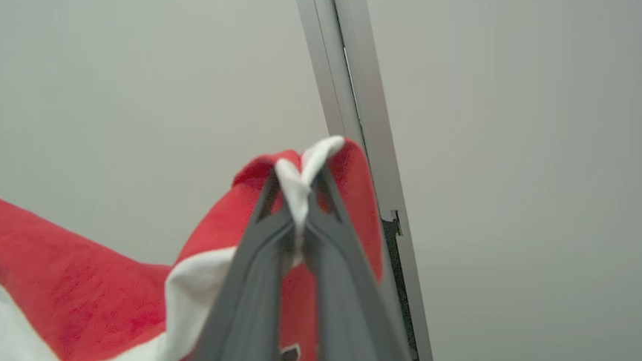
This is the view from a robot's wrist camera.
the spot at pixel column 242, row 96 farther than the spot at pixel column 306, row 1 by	5.9 cm
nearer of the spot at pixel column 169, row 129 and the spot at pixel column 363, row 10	the spot at pixel column 363, row 10
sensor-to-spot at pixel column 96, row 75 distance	46.9 cm
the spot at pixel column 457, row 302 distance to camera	46.5 cm
